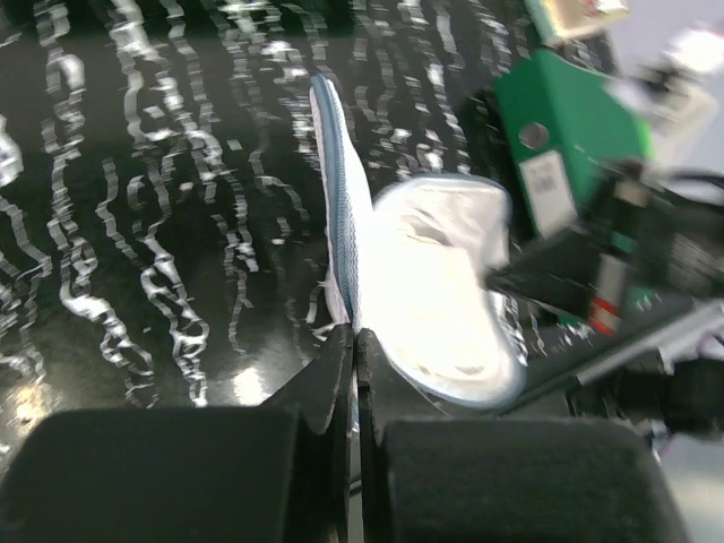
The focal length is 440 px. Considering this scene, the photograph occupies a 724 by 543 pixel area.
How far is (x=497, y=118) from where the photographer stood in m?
0.556

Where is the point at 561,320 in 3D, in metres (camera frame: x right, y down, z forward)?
(0.241, 0.055, 0.534)

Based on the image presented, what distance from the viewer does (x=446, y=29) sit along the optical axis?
54.1 cm

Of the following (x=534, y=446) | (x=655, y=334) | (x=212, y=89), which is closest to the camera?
(x=534, y=446)

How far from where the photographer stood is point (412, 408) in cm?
7.9

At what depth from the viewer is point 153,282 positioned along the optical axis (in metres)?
0.350

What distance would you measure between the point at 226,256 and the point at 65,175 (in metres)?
0.134

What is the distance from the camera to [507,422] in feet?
0.110

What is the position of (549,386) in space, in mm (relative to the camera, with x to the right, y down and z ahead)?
(224, 134, 531)

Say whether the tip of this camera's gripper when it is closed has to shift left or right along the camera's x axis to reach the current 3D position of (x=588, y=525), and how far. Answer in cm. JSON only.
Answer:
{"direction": "right", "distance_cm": 1.7}

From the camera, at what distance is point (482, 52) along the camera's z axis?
564 mm

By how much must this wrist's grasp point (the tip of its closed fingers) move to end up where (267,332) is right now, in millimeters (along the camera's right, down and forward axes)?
(-82, 30, 236)

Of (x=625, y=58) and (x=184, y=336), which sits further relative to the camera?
(x=625, y=58)

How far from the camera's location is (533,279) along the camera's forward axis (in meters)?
0.312

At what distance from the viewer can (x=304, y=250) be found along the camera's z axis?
41.3cm

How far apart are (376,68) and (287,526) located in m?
0.511

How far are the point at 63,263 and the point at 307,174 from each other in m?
0.215

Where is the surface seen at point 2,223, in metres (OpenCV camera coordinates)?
(-0.258, -0.037, 0.312)

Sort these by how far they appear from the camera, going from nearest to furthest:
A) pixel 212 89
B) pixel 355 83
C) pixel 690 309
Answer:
pixel 212 89 → pixel 355 83 → pixel 690 309

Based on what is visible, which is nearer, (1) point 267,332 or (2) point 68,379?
(2) point 68,379

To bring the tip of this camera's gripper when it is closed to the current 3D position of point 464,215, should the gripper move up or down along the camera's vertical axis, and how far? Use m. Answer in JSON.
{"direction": "up", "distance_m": 0.067}

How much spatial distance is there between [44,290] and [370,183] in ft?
0.970

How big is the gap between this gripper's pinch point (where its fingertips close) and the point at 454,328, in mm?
209

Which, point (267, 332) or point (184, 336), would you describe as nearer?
point (184, 336)

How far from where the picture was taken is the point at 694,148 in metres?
0.699

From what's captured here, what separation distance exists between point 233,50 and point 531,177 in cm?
35.5

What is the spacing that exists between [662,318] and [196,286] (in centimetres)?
65.8
